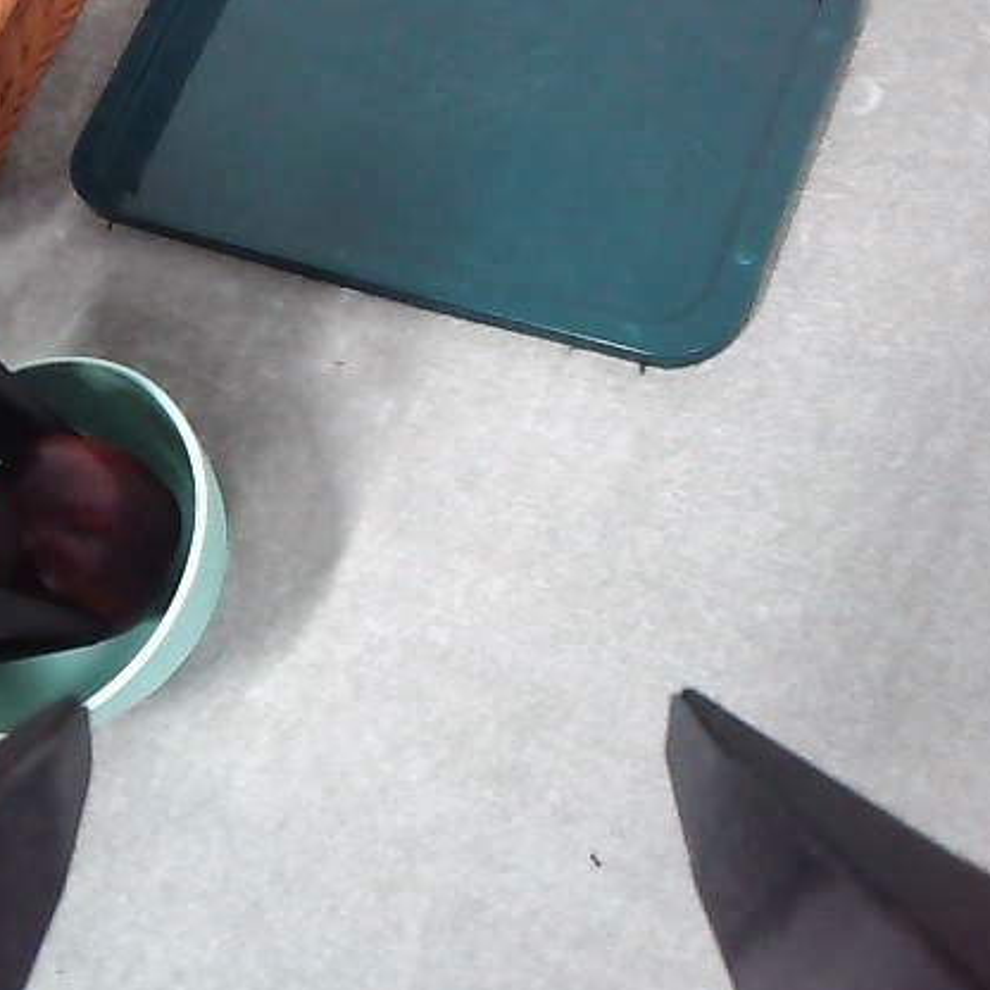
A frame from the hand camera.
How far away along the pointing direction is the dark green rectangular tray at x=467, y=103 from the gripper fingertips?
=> Still 311 millimetres.
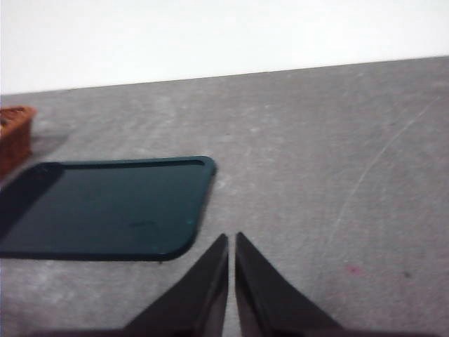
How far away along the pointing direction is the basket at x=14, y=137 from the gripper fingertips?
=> Still 319 millimetres.
